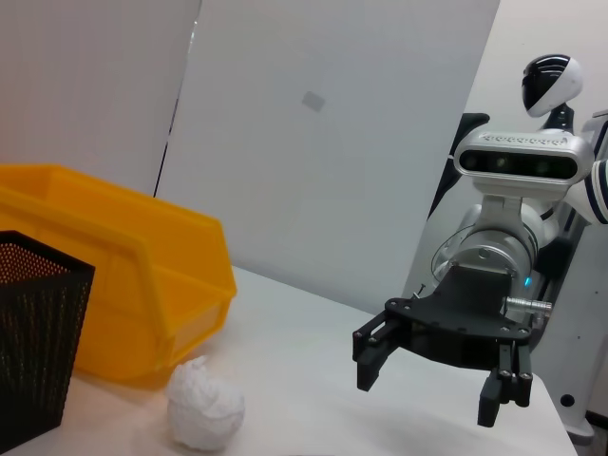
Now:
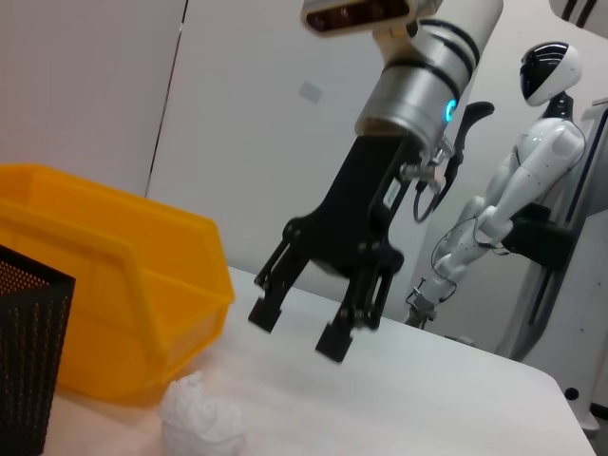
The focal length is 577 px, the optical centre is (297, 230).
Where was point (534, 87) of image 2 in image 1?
[535, 99]
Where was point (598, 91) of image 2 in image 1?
[598, 104]
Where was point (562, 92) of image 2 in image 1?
[563, 104]
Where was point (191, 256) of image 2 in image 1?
[197, 252]
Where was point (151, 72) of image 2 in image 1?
[162, 79]
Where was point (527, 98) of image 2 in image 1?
[528, 109]
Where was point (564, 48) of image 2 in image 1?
[566, 61]
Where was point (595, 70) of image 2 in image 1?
[596, 82]
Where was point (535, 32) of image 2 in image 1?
[538, 44]
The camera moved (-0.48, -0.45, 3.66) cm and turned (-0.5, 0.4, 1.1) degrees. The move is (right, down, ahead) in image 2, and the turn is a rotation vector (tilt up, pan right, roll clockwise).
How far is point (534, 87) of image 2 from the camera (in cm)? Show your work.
Match in image 1: (535, 99)
Lens distortion: small
Without the rotation = (535, 99) rotated by (0.5, -0.4, -1.1) degrees = (528, 90)
Shift in x = 528 − 534 = -6 px, too small to triangulate
Depth by eye ≈ 193.9 cm
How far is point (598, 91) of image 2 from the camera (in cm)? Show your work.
Match in image 1: (598, 104)
Lens distortion: small
Without the rotation = (598, 104) rotated by (0.5, -0.4, -1.1) degrees = (591, 93)
Shift in x = 591 − 598 = -7 px, too small to triangulate
Depth by eye ≈ 229.6 cm
